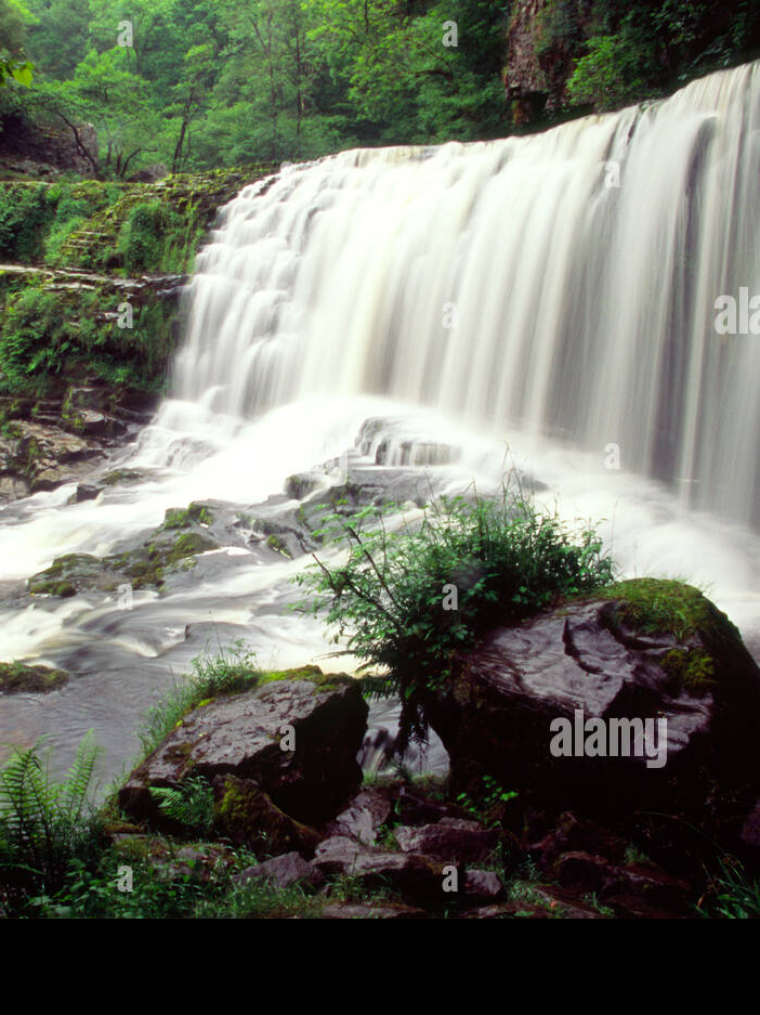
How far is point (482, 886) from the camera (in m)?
3.787
